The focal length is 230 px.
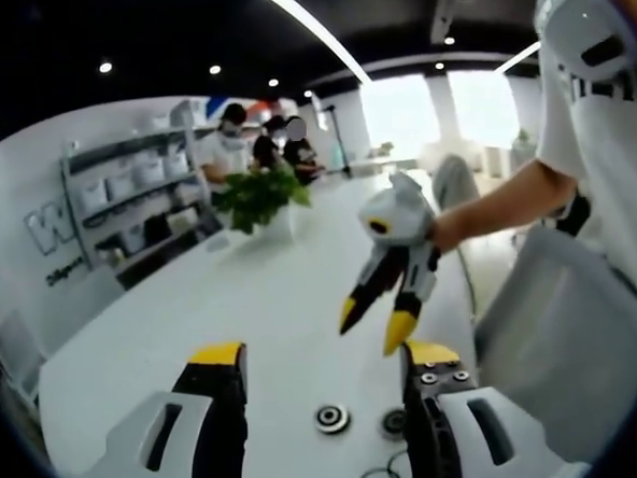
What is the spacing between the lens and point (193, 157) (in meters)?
2.116

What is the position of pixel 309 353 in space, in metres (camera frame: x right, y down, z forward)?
(-0.015, 0.183, 0.333)

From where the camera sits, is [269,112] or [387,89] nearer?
[269,112]

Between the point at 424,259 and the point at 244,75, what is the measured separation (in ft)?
14.750

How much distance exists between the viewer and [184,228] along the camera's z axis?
222.3 centimetres

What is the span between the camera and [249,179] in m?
0.784

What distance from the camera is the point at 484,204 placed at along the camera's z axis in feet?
0.854

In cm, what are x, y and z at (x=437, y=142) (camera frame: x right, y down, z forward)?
(260.6, -210.3, 420.4)

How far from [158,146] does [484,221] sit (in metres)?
3.049

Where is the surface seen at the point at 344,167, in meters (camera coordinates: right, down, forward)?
(0.258, -0.700, 2.154)

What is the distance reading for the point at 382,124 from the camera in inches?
179.88

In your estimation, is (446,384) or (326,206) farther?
(326,206)

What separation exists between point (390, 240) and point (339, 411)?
0.215m

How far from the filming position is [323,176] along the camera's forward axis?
86.82 inches

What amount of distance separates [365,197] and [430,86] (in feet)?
15.006

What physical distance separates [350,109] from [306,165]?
3429 millimetres

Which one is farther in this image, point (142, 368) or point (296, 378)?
point (142, 368)

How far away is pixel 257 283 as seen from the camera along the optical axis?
1.963 feet

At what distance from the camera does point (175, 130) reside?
1860 millimetres

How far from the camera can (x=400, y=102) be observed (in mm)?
4203

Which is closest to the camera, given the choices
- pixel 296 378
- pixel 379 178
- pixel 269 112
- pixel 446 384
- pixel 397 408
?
pixel 446 384

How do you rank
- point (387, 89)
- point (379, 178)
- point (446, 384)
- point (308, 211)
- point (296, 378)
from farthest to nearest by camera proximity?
point (387, 89) > point (379, 178) > point (308, 211) > point (296, 378) > point (446, 384)

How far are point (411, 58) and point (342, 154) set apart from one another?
10.657 ft
